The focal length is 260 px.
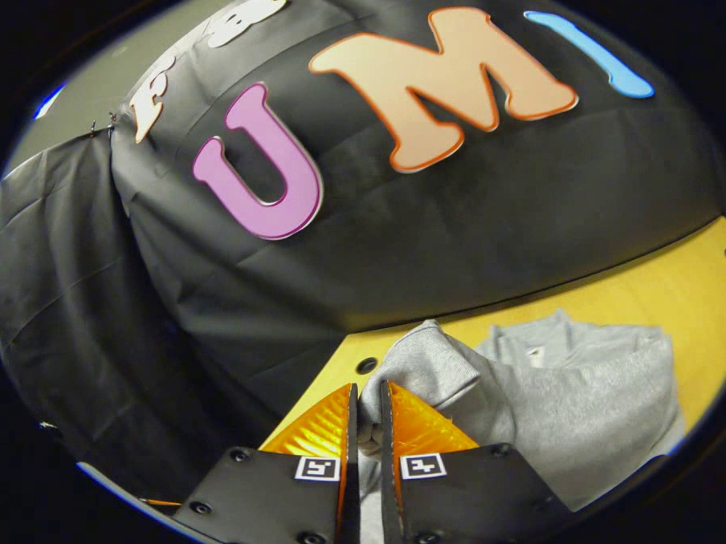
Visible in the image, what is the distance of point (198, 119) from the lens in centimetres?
42.2

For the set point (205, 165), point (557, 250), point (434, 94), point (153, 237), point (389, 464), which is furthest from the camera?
point (153, 237)

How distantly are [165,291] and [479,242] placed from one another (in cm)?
96.9

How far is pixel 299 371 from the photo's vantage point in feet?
2.192

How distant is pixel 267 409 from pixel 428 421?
35.52 inches

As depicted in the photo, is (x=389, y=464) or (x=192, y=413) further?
(x=192, y=413)

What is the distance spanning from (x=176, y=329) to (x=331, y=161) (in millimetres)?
788

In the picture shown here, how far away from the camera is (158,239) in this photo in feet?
2.076

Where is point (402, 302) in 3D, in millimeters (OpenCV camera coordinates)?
(82, 72, 525)

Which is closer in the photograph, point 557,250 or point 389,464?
point 389,464

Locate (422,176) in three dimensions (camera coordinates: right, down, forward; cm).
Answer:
(9.6, -18.0, 39.2)

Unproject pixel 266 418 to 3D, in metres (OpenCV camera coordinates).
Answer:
(-0.344, 0.579, 0.725)

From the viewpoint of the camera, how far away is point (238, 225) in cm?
53.5

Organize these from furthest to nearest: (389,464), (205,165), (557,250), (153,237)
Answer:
(153,237) > (205,165) > (557,250) > (389,464)

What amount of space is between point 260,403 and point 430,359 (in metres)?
0.865

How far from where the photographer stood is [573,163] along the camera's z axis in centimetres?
28.6

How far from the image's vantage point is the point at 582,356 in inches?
8.40

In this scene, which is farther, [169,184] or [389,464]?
[169,184]

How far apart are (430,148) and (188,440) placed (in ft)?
3.215

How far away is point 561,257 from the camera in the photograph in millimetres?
368

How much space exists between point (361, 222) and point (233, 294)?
426 millimetres

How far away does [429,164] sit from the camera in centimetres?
37.6

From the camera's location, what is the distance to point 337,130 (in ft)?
1.261
